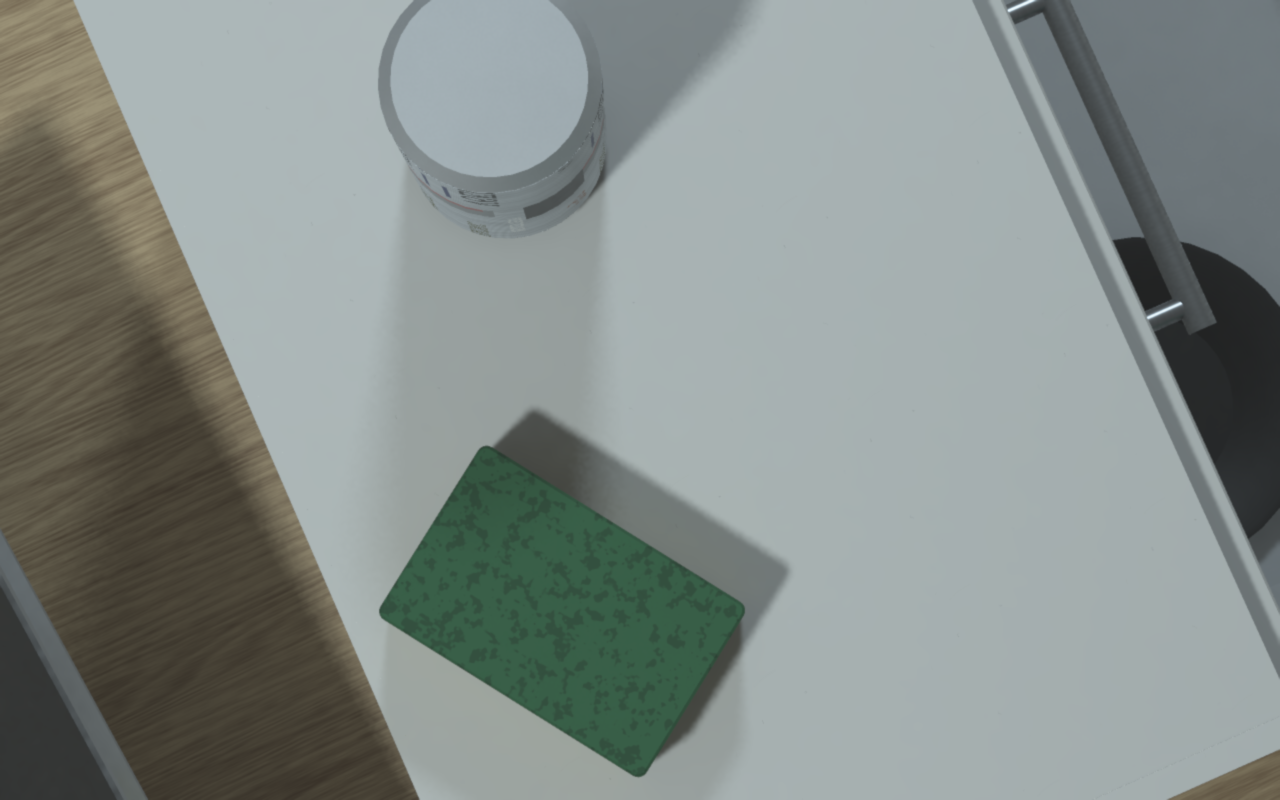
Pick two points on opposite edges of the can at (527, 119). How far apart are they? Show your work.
True size ~ 6.5 cm
Edges: (385, 119), (605, 119)
Apparent size = 605 - 385 = 220 px
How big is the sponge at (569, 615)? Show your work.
True size ~ 9.9 cm
Edges: (429, 528), (694, 693)
Apparent size = sqrt((694 - 429)**2 + (693 - 528)**2) = 312 px
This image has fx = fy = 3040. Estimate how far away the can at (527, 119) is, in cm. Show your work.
Depth = focal length * true size / apparent size = 3040 * 6.5 / 220 = 89.8 cm
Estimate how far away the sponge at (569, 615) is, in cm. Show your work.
Depth = focal length * true size / apparent size = 3040 * 9.9 / 312 = 96.5 cm
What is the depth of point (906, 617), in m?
1.00
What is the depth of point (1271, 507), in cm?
129.7
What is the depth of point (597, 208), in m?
1.01
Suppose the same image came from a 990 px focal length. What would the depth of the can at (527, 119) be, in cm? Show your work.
Depth = focal length * true size / apparent size = 990 * 6.5 / 220 = 29.2 cm
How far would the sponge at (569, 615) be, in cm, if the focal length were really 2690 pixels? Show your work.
Depth = focal length * true size / apparent size = 2690 * 9.9 / 312 = 85.4 cm
